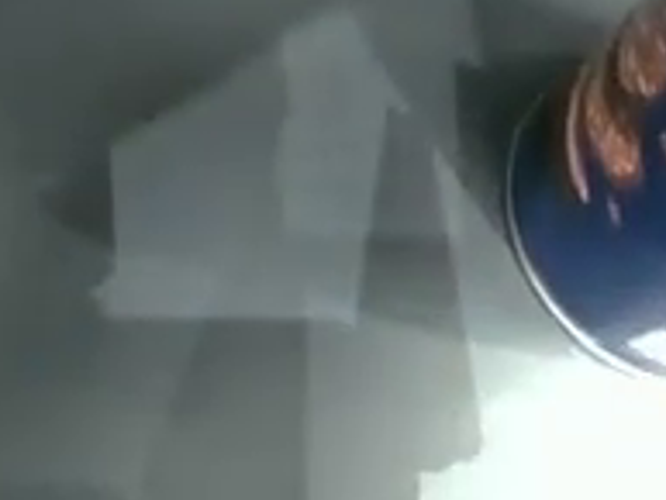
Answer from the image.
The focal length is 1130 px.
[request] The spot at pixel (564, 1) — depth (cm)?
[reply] 22.3 cm
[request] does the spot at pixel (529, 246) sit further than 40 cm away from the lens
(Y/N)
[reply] N
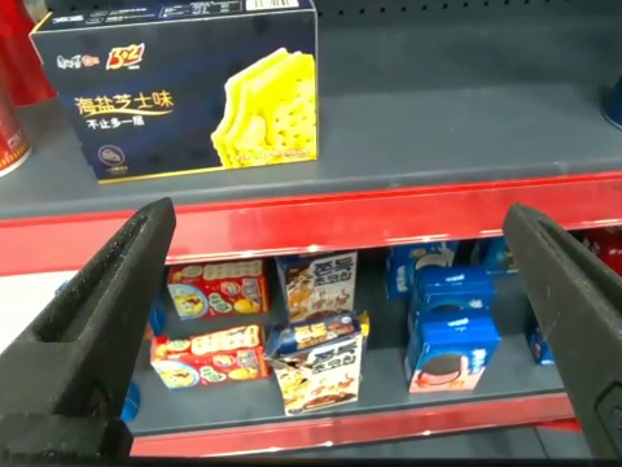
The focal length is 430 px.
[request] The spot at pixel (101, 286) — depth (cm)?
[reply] 9.1 cm
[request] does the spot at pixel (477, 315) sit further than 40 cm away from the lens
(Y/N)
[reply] Y
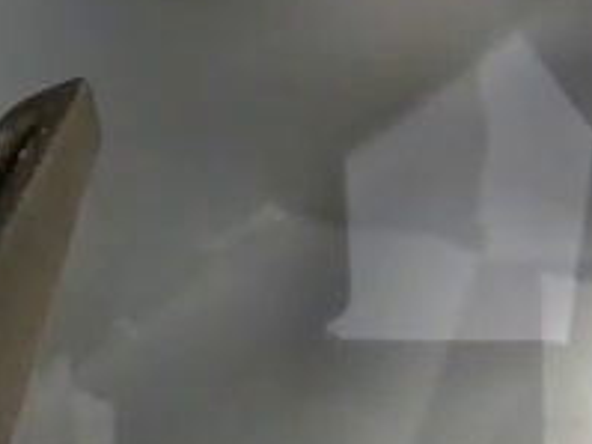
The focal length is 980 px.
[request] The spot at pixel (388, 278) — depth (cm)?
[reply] 19.1 cm
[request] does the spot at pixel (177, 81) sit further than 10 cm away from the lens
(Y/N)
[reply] Y
